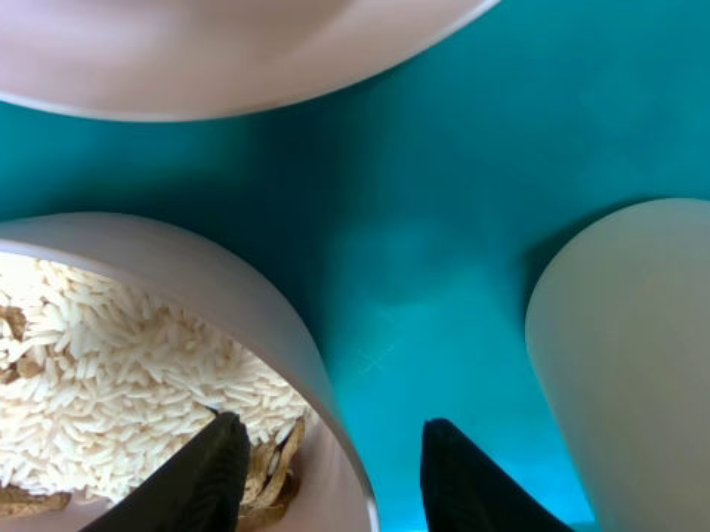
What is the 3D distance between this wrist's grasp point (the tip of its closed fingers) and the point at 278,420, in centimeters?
2.4

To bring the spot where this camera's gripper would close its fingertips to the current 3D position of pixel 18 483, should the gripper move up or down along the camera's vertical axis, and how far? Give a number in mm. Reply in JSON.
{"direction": "down", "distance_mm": 19}

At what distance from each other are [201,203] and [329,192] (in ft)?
0.096

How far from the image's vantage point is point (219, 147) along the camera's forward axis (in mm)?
103

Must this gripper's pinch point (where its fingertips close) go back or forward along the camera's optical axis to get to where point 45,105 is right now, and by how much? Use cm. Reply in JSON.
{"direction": "back", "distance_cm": 1.8}

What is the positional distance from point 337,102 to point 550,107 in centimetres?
4.5

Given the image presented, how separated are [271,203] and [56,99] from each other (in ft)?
0.150

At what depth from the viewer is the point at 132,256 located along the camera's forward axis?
0.072 metres

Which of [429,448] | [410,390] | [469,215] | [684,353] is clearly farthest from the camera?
[410,390]

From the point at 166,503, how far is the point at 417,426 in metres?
0.090

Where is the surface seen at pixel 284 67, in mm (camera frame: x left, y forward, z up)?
(12, 80, 33)

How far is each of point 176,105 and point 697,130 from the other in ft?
0.352

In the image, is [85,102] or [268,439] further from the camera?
[268,439]

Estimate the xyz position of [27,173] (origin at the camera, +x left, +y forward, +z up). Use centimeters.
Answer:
(7.4, 10.4, 2.1)

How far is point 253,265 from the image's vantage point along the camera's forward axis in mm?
114

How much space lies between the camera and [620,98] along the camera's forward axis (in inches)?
4.04

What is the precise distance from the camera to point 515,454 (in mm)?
143

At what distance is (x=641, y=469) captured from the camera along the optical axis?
2.70 inches

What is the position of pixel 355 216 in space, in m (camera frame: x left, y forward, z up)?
(0.000, 0.111, 0.011)

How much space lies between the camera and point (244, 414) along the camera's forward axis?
0.359ft

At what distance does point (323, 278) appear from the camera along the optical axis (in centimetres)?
11.7

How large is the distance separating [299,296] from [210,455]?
5.2 cm

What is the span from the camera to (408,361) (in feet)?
0.420

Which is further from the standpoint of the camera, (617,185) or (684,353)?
(617,185)

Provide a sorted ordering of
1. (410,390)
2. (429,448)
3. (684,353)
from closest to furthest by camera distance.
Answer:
(684,353), (429,448), (410,390)

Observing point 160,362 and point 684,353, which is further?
point 160,362

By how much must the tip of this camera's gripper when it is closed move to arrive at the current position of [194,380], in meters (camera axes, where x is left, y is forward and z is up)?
(0.030, 0.008, 0.009)
